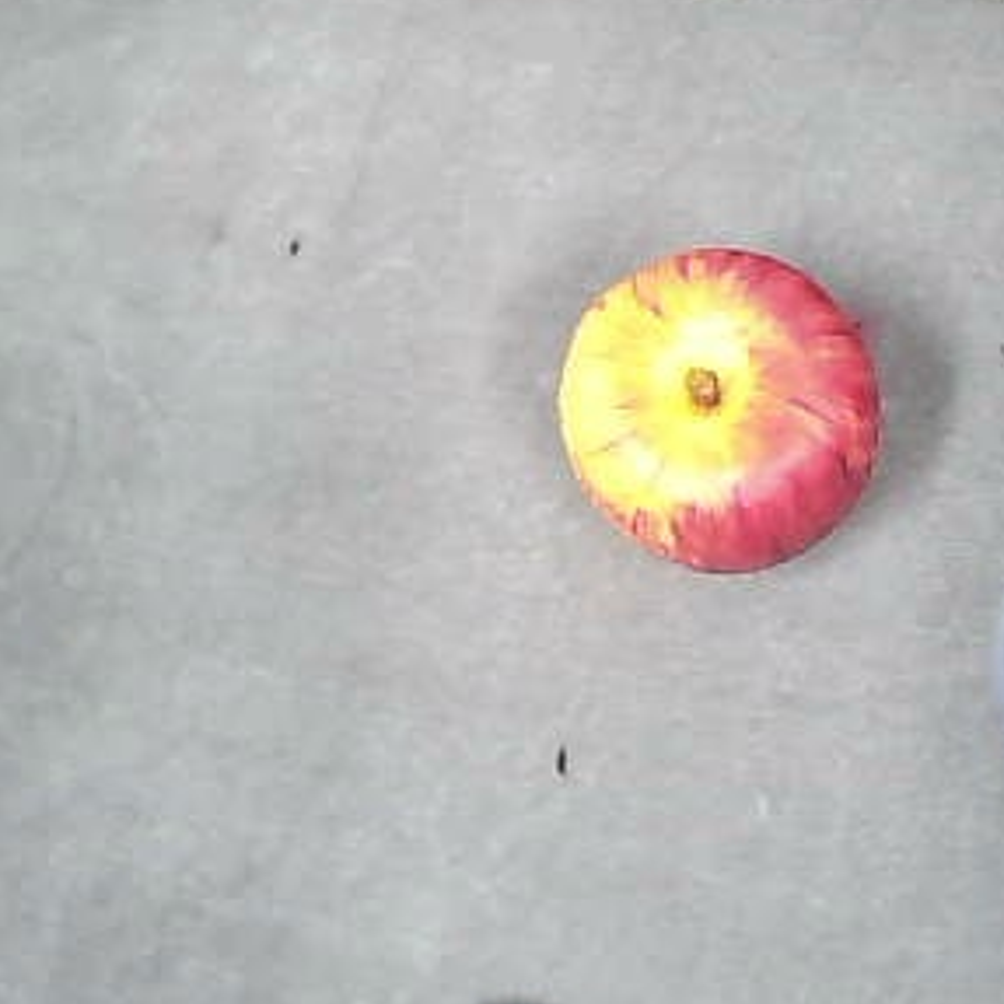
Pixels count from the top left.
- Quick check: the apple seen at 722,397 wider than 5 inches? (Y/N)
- N
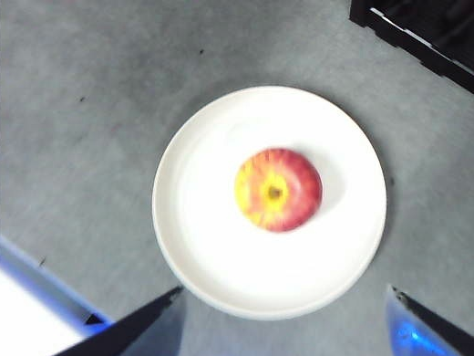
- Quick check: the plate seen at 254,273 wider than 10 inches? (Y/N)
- N
